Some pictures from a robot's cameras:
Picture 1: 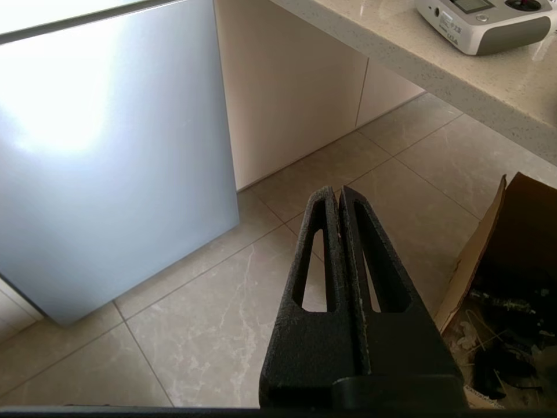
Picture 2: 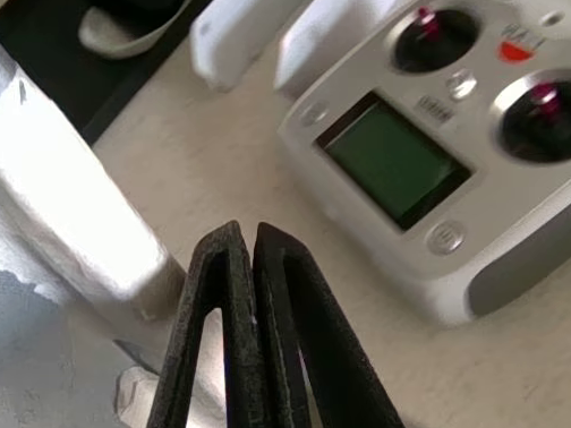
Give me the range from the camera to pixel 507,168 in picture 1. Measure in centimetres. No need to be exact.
Somewhere near 160 cm.
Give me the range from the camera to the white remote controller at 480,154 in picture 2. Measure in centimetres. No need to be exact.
Roughly 39 cm from the viewpoint.
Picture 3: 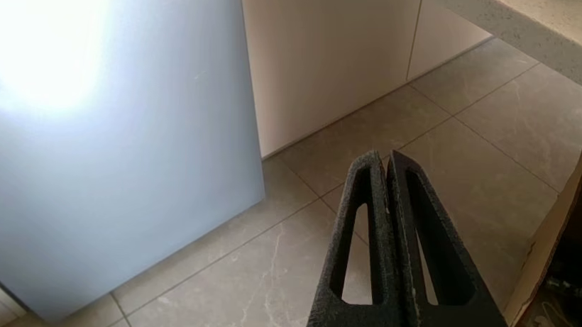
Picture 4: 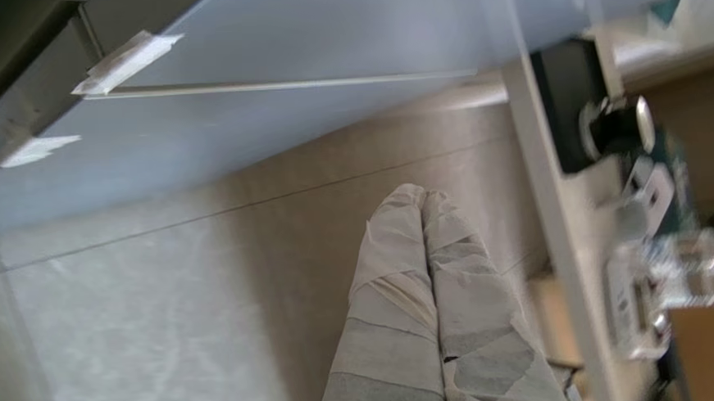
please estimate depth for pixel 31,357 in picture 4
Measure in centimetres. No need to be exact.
It's 104 cm away.
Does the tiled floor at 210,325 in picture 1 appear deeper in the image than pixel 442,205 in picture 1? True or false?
false
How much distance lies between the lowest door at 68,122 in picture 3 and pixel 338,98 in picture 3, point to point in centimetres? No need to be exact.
approx 80 cm
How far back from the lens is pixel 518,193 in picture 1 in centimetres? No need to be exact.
About 104 cm from the camera.
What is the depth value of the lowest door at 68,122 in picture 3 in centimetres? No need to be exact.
It's 86 cm away.
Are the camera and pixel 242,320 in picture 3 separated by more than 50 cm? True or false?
true
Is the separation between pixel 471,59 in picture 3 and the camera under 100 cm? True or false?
false
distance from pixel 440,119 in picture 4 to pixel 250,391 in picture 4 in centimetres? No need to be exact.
That's roughly 151 cm.
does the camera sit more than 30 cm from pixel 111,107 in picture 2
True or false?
true
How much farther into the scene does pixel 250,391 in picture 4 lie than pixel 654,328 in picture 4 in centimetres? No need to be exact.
Estimated 41 cm.
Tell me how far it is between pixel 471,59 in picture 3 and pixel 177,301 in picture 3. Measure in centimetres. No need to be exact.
They're about 143 cm apart.
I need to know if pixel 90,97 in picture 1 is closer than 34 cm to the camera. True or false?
false
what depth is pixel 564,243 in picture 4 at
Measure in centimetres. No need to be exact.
I'd estimate 84 cm.
